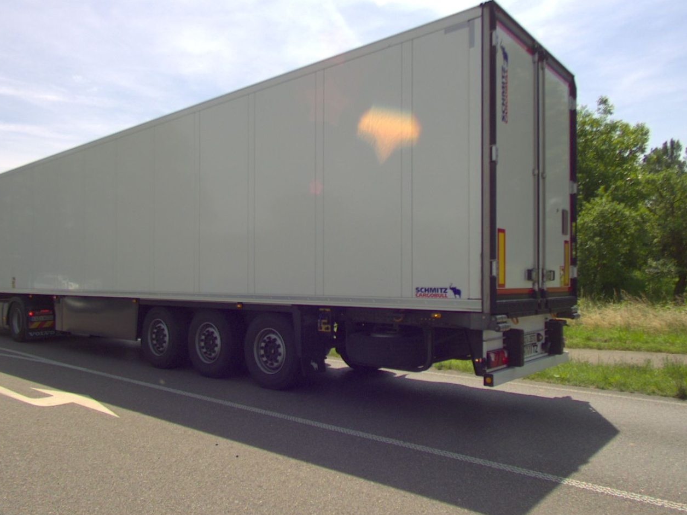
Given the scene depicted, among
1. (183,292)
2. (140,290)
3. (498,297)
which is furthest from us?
(140,290)

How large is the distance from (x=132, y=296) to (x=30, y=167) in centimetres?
495

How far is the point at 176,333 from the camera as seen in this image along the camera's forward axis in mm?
8245

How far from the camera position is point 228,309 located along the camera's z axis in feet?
26.7

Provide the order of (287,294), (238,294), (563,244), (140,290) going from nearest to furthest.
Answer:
(563,244) → (287,294) → (238,294) → (140,290)

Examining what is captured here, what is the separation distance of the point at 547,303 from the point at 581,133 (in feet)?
4.63

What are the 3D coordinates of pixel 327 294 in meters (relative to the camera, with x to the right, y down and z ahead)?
(-0.19, 0.43, 6.37)

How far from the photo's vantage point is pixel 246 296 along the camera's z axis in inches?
285

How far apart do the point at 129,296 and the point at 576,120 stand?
727 cm

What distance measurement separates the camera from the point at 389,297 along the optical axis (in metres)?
5.86

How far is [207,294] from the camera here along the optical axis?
25.3 ft

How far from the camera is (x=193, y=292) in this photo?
26.0 feet

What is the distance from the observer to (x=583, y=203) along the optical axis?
4.75 m

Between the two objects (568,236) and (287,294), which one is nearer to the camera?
(568,236)

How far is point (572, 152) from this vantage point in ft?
15.9

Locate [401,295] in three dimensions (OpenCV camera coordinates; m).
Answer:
(0.59, 0.39, 5.76)

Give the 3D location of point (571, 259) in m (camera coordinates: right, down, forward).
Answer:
(1.92, 0.03, 4.80)

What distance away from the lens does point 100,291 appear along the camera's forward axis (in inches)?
380

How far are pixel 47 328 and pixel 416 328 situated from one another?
8251mm

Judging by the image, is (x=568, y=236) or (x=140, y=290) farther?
(x=140, y=290)

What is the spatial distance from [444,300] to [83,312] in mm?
7587

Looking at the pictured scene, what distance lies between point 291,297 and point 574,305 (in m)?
3.31

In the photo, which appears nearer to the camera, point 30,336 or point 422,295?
point 422,295
